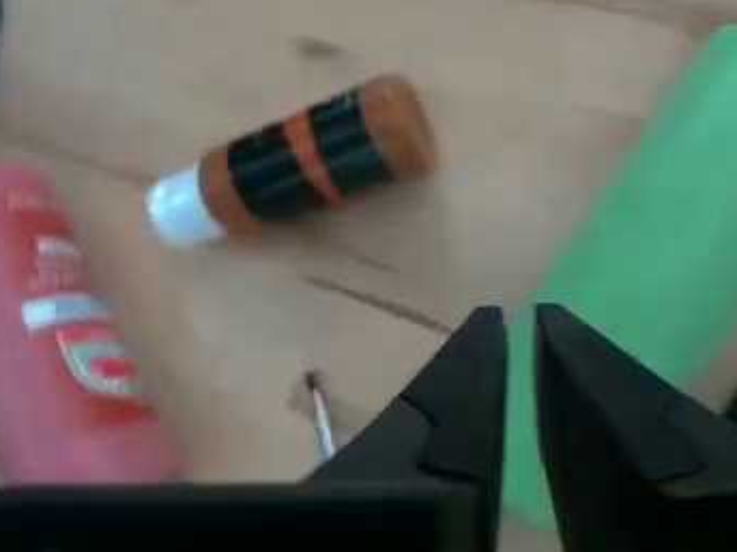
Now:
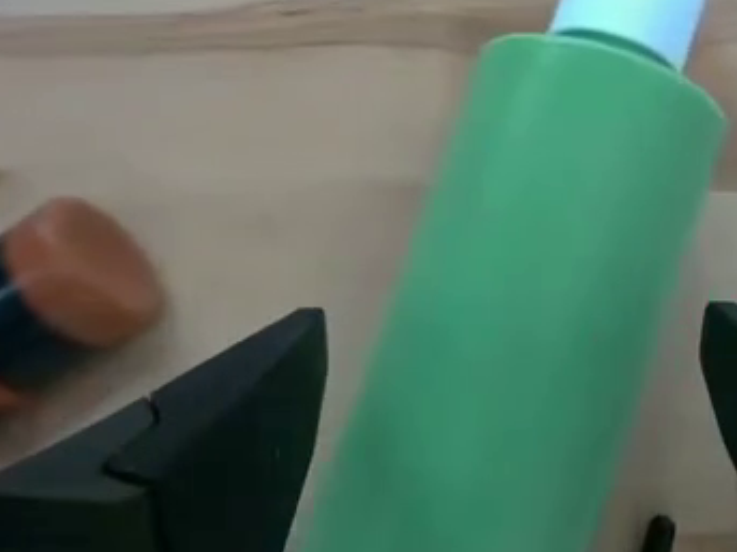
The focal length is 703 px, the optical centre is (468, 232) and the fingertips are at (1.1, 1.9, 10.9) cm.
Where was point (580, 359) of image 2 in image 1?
[729, 241]
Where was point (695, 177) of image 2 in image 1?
out of view
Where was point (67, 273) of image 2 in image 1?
[398, 122]
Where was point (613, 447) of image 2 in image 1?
[733, 309]
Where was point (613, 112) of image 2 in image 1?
out of view
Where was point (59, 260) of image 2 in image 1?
[394, 112]
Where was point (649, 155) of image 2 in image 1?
out of view
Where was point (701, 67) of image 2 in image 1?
out of view
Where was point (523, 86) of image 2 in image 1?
[735, 63]
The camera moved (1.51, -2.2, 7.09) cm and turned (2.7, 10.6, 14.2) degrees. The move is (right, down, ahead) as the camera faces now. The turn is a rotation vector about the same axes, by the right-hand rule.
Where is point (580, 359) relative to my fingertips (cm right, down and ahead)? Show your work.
Match in image 1: (729, 241)
Lens distortion: small
With the camera's turn undone = (729, 241) rotated by (-2.7, -10.6, -14.2) degrees = (589, 227)
Parallax in y = 227 - 359 = -132 px
Pixels from centre = 227 - 232 = -5 px
Depth = (focal length * move down - pixels from centre * move ahead) / parallax = (703 * (-2.2) - (-5) * 7.09) / (-132) = (-1546.6 - (-35.45)) / (-132) = -1511.15 / (-132) = 11.4 cm
Right of the camera = (x - centre x) * depth / focal length = (580 - 468) * 11.4 / 703 = 1.8 cm
Down from the camera = (y - centre y) * depth / focal length = (359 - 232) * 11.4 / 703 = 2.1 cm
Offset = (right, down, depth) - fingertips = (1.8, 2.1, 11.4) - (1.1, 1.9, 10.9) = (0.7, 0.2, 0.5) cm
Between the fingers? yes
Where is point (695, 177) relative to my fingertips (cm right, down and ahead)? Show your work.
Match in image 1: out of view, so can't triangulate
Depth by eye ≈ 12.1 cm
Right of the camera = (x - centre x) * depth / focal length = (695 - 468) * 12.1 / 703 = 3.9 cm
Down from the camera = (y - centre y) * depth / focal length = (177 - 232) * 12.1 / 703 = -0.9 cm
Offset = (right, down, depth) - fingertips = (3.9, -0.9, 12.1) - (1.1, 1.9, 10.9) = (2.8, -2.8, 1.2) cm
Between the fingers? no
